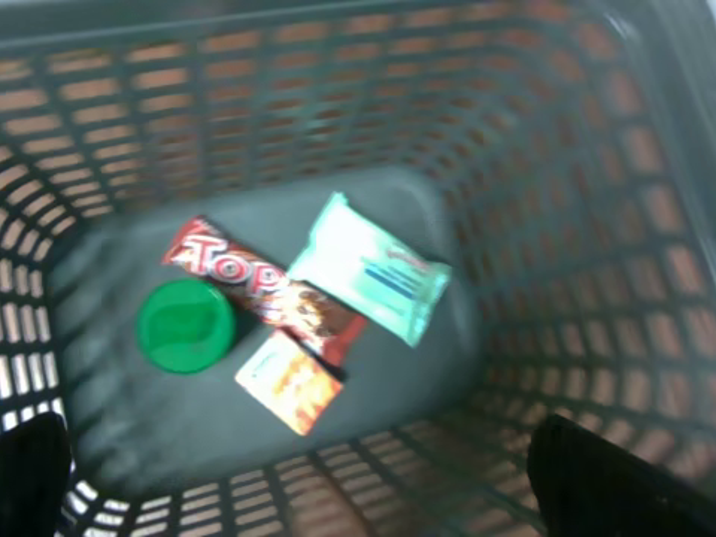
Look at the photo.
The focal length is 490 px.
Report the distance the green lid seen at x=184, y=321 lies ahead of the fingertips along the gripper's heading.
21.1 centimeters

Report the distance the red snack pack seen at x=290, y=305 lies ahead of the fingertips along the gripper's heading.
28.8 centimeters

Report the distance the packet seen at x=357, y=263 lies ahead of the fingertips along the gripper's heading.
31.3 centimeters

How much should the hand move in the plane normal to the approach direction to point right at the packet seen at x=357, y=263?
5.4 centimeters right, 11.1 centimeters down

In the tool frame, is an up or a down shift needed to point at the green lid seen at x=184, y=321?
down

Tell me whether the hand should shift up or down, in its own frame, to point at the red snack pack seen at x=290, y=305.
down

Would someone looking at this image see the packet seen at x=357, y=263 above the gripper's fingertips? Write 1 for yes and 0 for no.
1

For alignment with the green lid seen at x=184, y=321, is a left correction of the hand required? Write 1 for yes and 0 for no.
1

